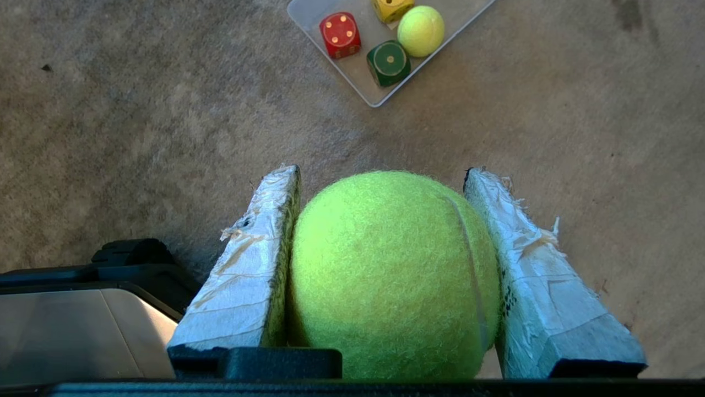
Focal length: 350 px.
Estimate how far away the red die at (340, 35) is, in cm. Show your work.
Physical size: about 5.2 cm
Edges: (323, 40), (359, 30)
Size in the image = sqrt((359 - 323)^2 + (40 - 30)^2) = 37 px
Distance = focal length * physical size / size in the image = 350 * 5.2 / 37 = 49.2 cm
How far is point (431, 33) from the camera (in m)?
0.482
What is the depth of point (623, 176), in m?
0.560
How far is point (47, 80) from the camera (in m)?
0.557
